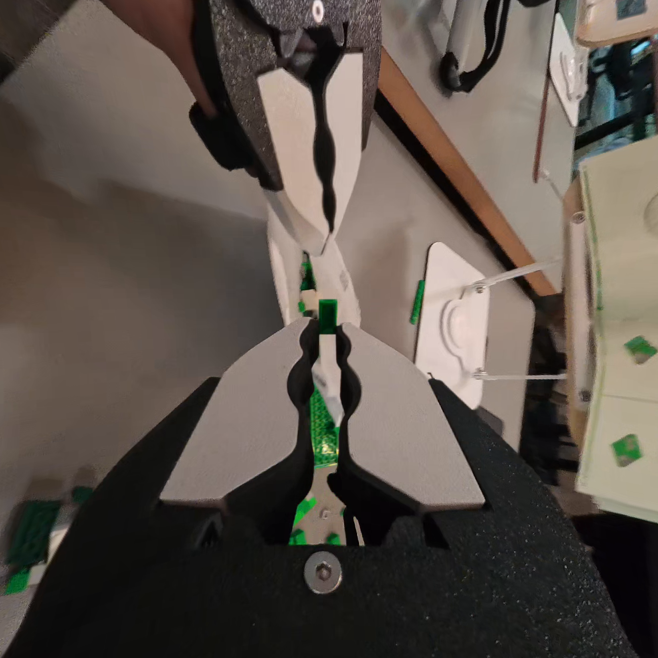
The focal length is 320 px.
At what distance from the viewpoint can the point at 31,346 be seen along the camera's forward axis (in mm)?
199

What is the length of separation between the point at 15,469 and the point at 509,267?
719 millimetres

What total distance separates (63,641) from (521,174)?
2.374 feet

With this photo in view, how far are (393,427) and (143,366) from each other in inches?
8.59

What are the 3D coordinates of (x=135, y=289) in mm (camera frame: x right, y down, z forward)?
(-142, -28, 238)

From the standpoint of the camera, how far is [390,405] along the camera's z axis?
8.5cm

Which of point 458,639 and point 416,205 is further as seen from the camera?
point 416,205

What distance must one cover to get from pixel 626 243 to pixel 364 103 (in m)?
0.322

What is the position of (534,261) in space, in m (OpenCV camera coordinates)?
(0.364, -0.117, 0.585)

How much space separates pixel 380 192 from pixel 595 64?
15.235 feet

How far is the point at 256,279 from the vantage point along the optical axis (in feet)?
0.984

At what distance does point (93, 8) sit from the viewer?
248 millimetres

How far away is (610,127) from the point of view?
2.404m

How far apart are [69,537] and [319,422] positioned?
0.863 ft

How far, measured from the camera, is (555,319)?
2.552 meters

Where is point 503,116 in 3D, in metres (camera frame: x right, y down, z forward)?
(0.285, -0.344, 0.558)

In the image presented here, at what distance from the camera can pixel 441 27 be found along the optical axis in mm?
457

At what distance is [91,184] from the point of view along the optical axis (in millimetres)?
231

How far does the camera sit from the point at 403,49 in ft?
1.302

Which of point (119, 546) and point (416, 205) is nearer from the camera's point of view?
point (119, 546)
